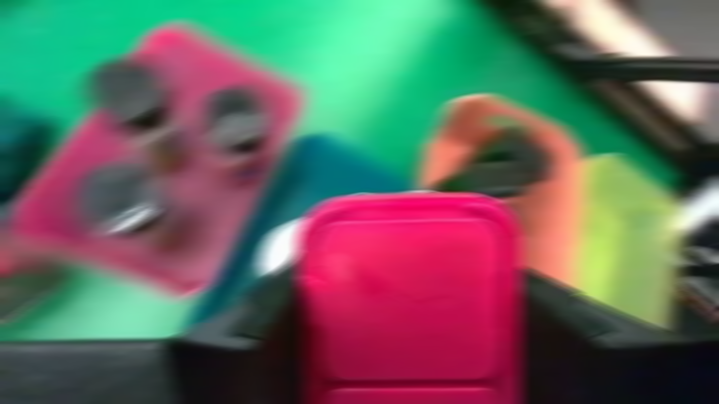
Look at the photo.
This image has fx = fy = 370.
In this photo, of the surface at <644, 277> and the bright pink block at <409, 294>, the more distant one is the surface at <644, 277>.
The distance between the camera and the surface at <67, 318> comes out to 0.27 meters.
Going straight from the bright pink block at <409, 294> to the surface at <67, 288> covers 0.32 meters.
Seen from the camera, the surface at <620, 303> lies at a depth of 0.41 meters.
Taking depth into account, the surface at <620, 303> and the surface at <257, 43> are 0.49 meters apart.
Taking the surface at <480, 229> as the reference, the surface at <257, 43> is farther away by 0.29 meters.
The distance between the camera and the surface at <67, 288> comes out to 0.28 meters.
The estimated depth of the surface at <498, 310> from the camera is 0.07 meters.
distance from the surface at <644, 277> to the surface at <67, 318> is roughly 0.55 meters
